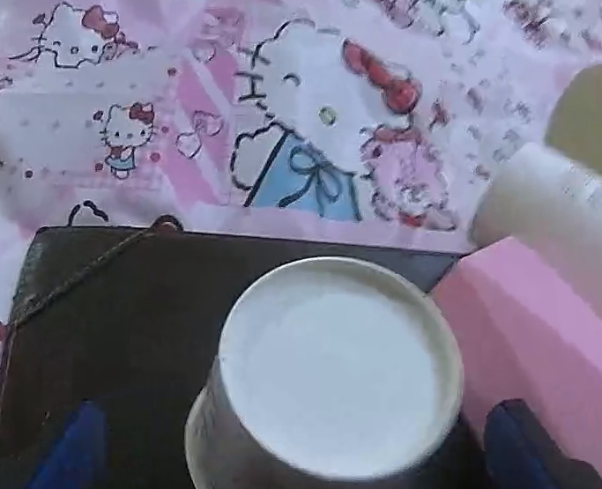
farther object (the white paper cup located at [329, 407] | the pink box located at [580, 381]): The pink box.
farther object (the spot at pixel [509, 148] | the dark board located at [130, 310]): The spot at pixel [509, 148].
farther object (the spot at pixel [357, 238] | the spot at pixel [346, 3]): The spot at pixel [346, 3].
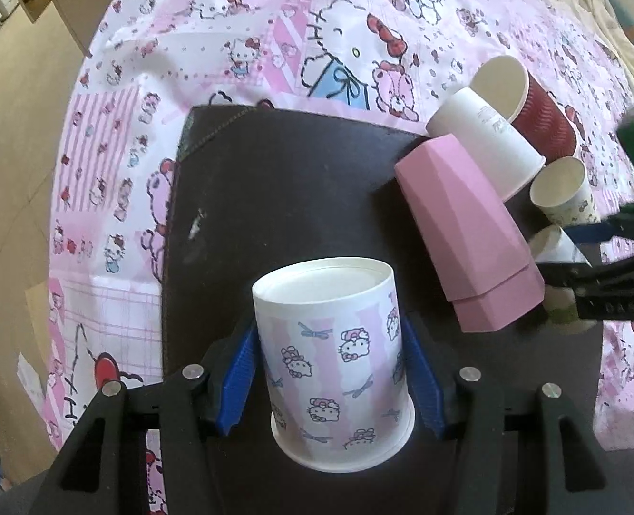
farther object (the faceted pink plastic cup located at [467, 241] | the spot at pixel [368, 315]): The faceted pink plastic cup located at [467, 241].
farther object (the pink kitten-print paper cup located at [334, 364] | the spot at pixel [148, 318]): The spot at pixel [148, 318].
farther object (the spot at pixel [573, 168] | the spot at pixel [301, 432]): The spot at pixel [573, 168].
